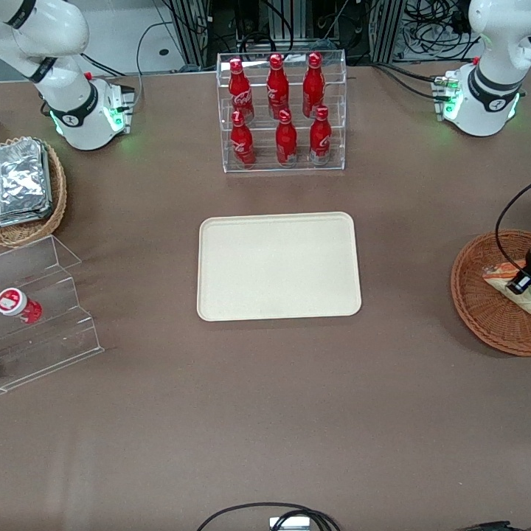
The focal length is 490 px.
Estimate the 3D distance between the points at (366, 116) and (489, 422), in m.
0.810
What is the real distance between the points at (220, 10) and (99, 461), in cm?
232.9
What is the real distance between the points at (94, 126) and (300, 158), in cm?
53.8
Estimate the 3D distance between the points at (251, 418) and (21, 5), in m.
0.912
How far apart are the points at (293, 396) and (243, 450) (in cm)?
14.9
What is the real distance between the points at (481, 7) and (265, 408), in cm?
91.0
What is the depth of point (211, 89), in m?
1.364
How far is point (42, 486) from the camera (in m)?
0.984
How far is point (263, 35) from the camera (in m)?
2.117
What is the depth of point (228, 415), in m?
1.021
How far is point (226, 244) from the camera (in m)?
1.177
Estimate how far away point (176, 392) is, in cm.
104.6
